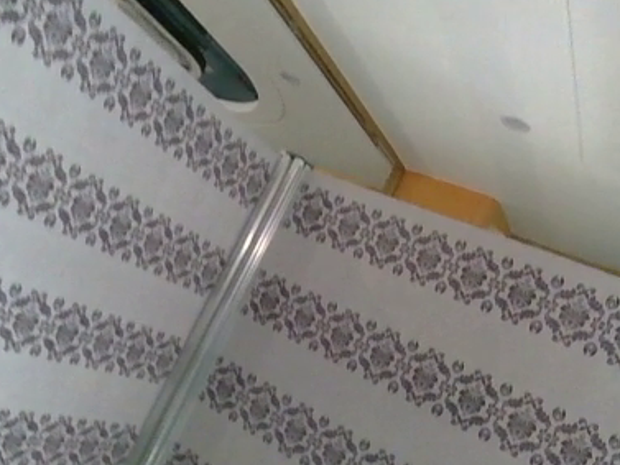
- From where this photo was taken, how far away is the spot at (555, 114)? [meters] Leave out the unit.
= 2.825
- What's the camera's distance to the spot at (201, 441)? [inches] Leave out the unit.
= 33.8
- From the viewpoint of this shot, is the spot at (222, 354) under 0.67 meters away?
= No.
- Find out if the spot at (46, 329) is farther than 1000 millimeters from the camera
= No.
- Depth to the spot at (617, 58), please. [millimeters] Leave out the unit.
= 2305
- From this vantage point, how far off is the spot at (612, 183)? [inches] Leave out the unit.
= 125.8
